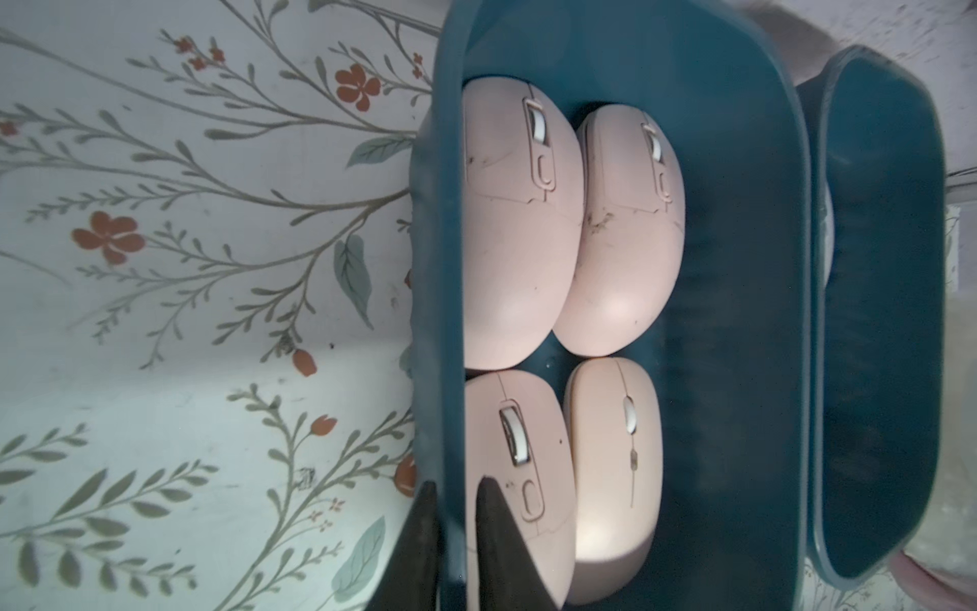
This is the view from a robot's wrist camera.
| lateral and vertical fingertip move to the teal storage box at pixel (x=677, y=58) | right: 82 mm / up: 107 mm |
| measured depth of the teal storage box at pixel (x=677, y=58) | 131 mm |
